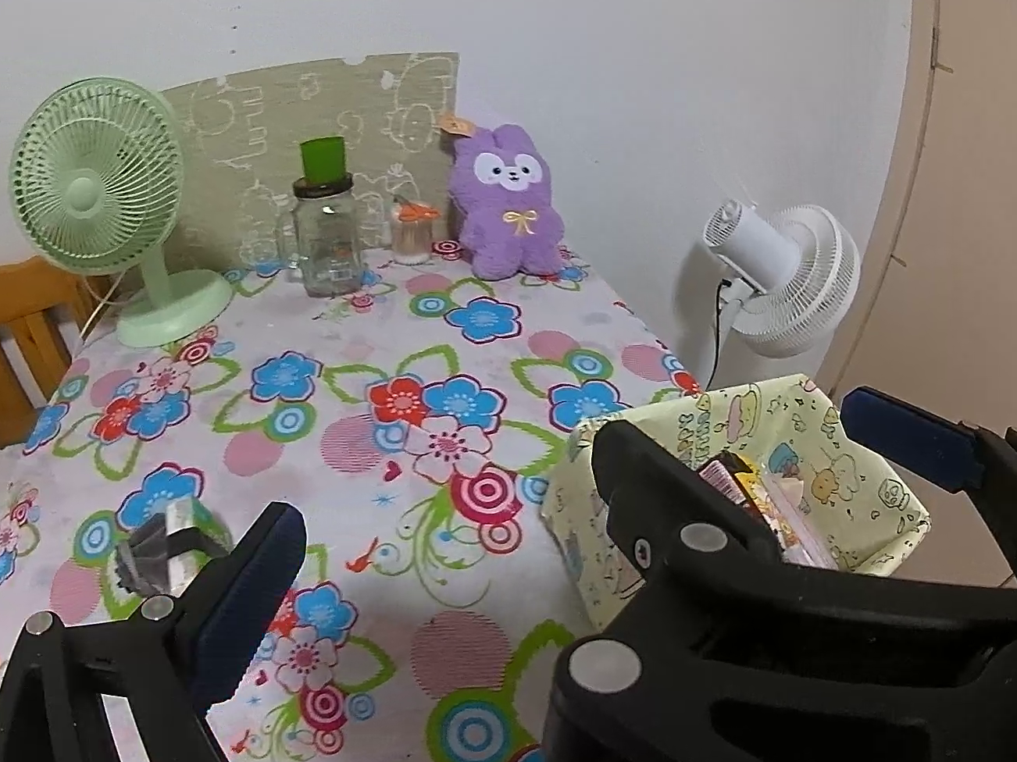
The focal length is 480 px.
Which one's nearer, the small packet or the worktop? the small packet
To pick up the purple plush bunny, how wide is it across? about 127 millimeters
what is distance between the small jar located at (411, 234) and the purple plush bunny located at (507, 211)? about 130 millimeters
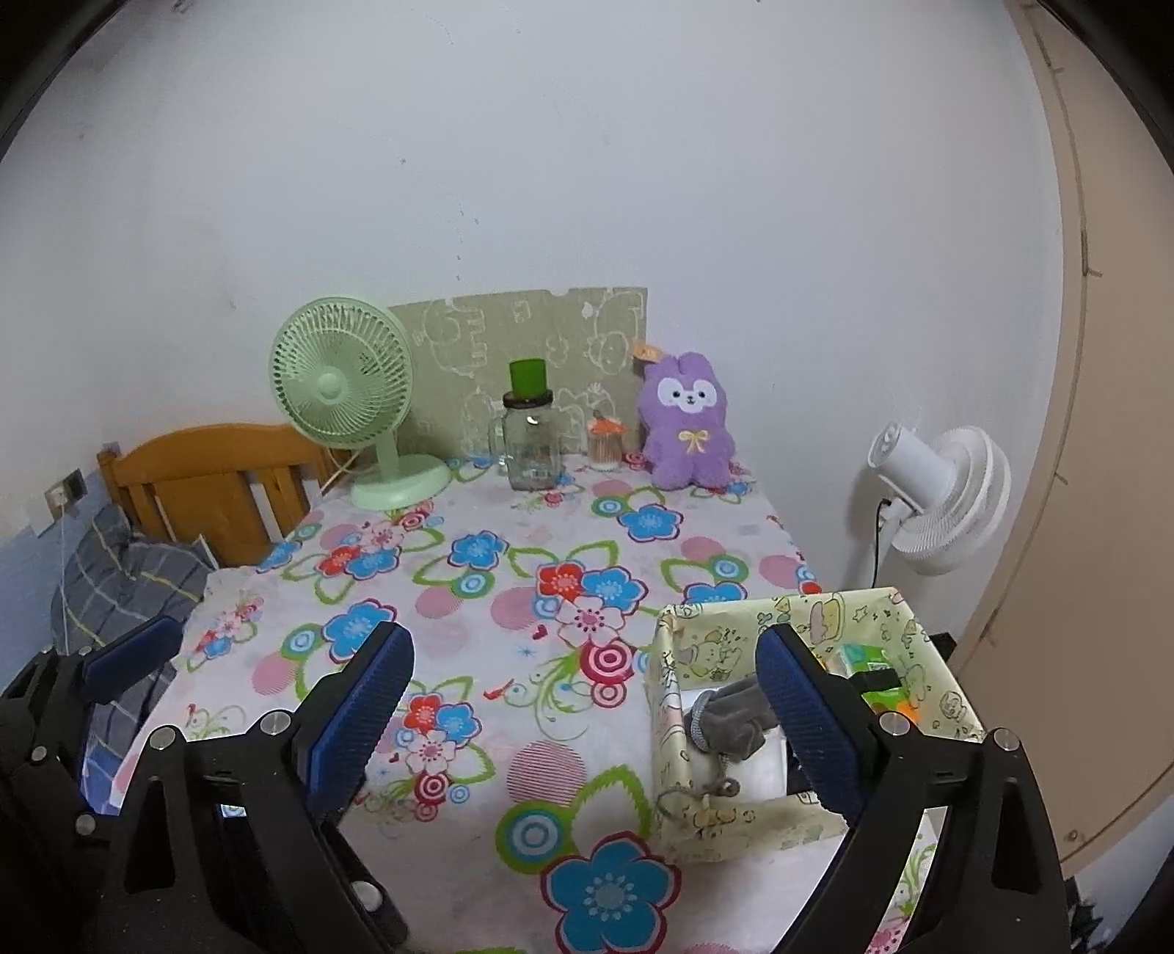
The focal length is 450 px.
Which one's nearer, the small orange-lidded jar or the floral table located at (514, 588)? the floral table
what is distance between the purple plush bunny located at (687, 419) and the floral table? about 346 millimeters
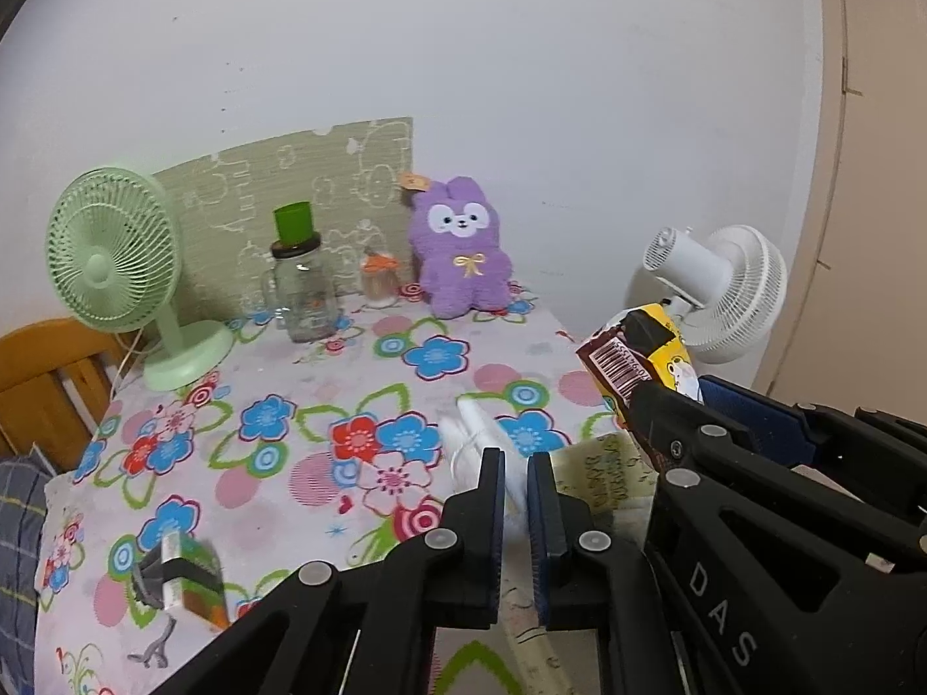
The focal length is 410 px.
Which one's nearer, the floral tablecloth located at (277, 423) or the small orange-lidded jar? the floral tablecloth
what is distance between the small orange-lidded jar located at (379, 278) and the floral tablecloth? about 270 millimeters
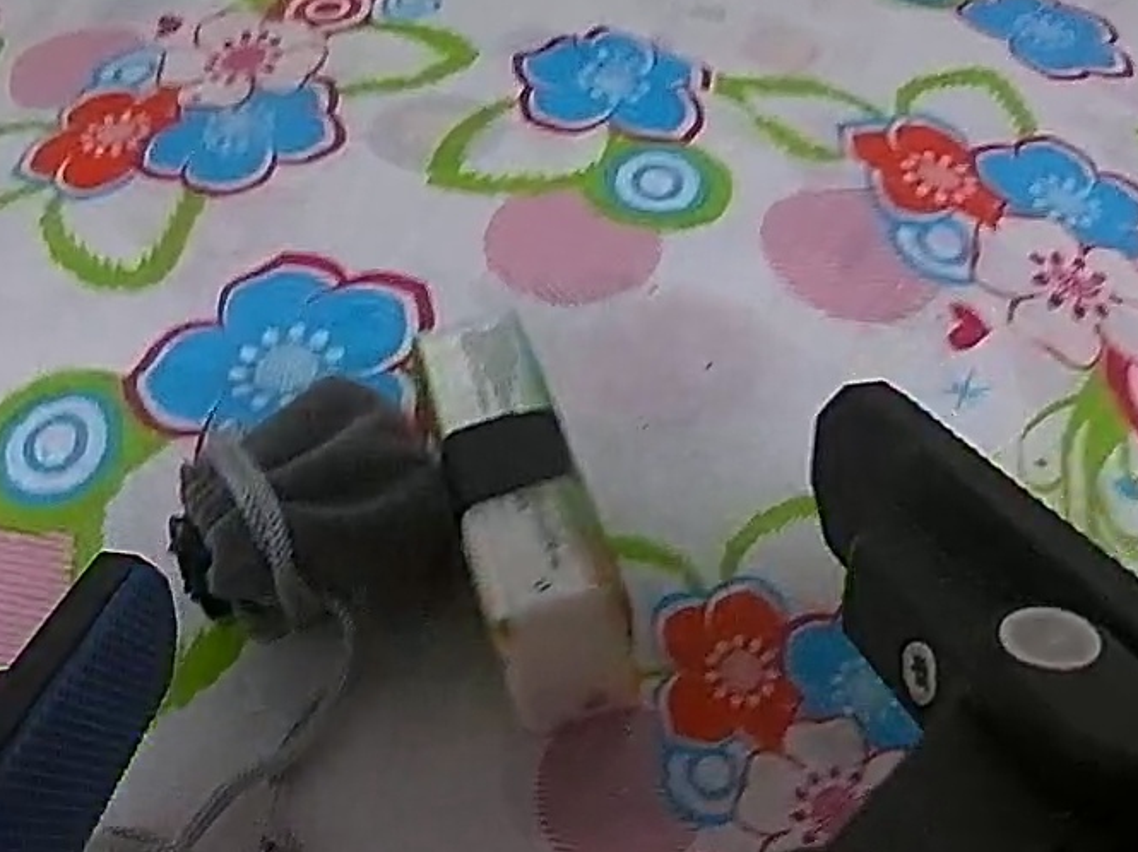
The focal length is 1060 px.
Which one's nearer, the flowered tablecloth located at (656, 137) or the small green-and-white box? the small green-and-white box
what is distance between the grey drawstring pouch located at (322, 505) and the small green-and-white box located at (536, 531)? about 50 millimeters
